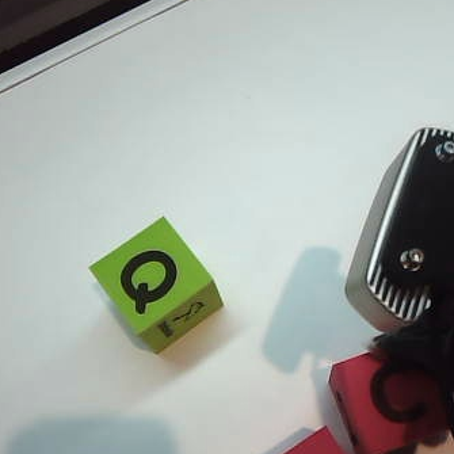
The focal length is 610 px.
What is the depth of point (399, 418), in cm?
31.4
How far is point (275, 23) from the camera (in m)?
0.457
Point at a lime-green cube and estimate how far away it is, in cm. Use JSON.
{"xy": [153, 277], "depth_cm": 34.4}
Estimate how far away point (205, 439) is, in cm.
36.4
